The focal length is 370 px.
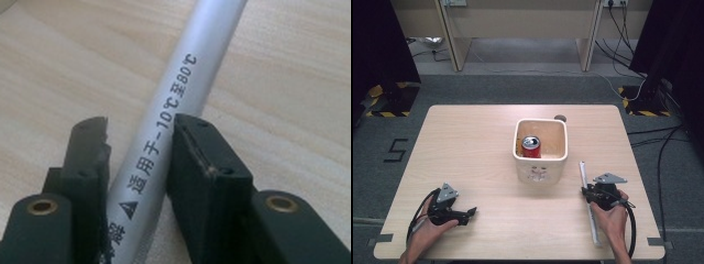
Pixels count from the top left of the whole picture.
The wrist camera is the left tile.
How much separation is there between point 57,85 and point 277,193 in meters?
0.085

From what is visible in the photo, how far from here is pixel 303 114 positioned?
0.134m

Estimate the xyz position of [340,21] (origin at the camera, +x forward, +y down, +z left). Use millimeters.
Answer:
(156, -43, -63)

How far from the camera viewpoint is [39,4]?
0.143 m

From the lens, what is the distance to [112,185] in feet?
0.305

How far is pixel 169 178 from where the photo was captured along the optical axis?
3.78 inches

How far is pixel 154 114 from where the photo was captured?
103mm

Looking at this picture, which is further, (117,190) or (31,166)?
(31,166)

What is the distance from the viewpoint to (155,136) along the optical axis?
9.9cm

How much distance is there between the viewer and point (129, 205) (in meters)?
0.089

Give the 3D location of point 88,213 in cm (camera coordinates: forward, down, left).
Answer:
(7.3, 1.7, 1.7)

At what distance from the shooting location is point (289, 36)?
15.0 cm

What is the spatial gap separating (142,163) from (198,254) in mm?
27

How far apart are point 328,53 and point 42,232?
12.7 cm

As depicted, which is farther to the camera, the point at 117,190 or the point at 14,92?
the point at 14,92

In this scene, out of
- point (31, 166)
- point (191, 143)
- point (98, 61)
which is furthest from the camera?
point (98, 61)
